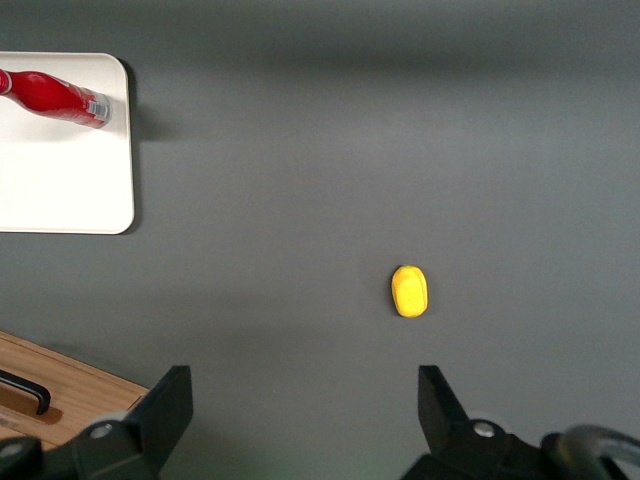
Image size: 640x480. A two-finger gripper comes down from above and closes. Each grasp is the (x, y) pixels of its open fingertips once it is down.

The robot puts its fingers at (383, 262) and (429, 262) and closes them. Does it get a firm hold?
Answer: No

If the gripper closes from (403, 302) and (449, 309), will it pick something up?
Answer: No

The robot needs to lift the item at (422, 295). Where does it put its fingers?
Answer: [[384, 289], [430, 286]]

